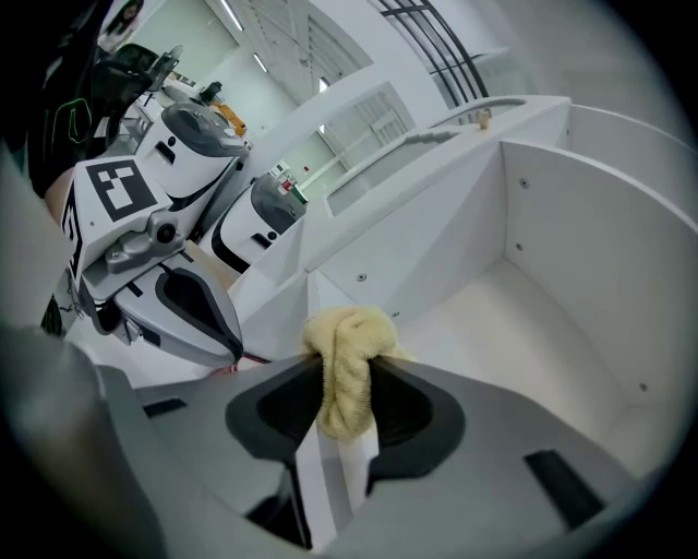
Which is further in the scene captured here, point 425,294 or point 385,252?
point 425,294

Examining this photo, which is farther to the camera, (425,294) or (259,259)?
(259,259)

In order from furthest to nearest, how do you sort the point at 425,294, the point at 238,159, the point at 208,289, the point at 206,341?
the point at 238,159, the point at 425,294, the point at 208,289, the point at 206,341

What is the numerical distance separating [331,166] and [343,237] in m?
6.707

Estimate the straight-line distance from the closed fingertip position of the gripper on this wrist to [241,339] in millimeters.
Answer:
86

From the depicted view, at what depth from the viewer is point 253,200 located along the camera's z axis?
2.518 feet

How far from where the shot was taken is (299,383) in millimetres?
73

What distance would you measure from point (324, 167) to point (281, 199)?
586.3cm

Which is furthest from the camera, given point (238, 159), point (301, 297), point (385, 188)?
point (238, 159)

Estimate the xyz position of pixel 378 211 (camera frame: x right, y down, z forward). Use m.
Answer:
(0.033, -0.072, 0.173)

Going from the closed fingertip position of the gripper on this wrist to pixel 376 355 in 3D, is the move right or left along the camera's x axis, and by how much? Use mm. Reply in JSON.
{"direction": "right", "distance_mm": 25}

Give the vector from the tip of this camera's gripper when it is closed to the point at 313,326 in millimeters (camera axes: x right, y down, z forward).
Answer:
(-18, -18, 2)

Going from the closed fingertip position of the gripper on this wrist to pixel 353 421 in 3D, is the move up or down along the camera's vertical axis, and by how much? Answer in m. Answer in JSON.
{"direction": "down", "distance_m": 0.045}

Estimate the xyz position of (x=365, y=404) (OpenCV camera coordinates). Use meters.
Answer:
(0.011, 0.085, 0.093)

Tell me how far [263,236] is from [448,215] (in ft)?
3.052

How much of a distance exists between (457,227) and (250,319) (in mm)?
342

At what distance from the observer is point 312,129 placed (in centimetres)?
115.0

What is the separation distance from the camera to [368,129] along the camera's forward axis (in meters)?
2.184

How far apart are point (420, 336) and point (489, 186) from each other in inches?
11.23

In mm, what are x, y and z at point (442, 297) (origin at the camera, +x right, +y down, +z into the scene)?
(187, 42, 304)

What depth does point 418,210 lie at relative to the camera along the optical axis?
0.585ft

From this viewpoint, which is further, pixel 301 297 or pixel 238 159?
pixel 238 159

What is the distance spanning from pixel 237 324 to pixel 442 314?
0.339 meters

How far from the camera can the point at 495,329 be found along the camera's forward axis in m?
0.225

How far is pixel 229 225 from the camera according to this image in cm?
79.9

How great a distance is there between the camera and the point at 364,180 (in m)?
0.296

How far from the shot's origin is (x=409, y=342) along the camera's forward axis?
0.310 meters
